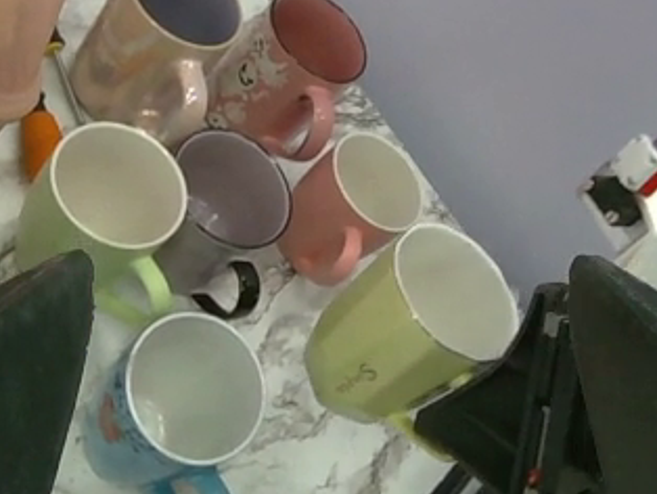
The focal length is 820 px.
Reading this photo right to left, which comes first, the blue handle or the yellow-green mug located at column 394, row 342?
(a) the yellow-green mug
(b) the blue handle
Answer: (a)
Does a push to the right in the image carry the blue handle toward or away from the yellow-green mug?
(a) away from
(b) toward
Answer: (b)
